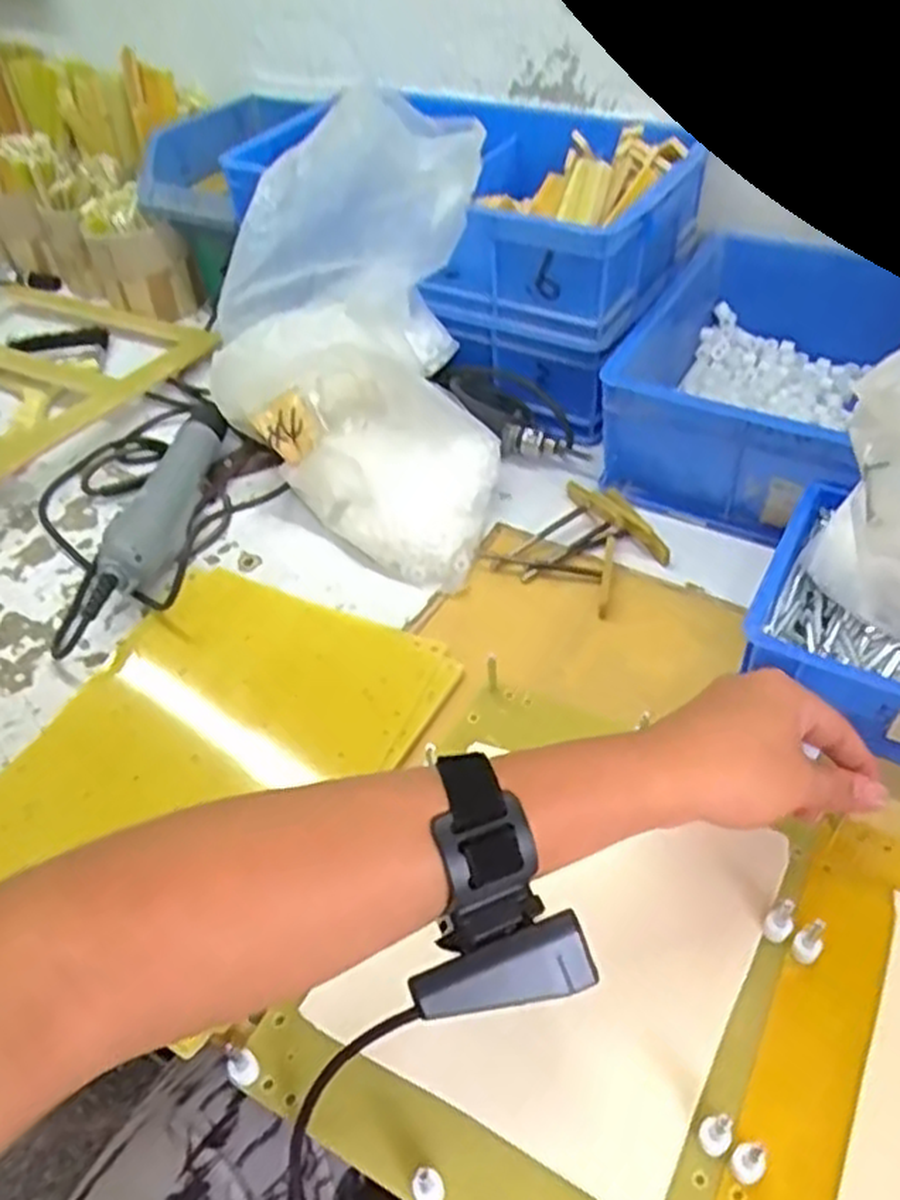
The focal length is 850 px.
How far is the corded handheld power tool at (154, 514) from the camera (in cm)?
60.6
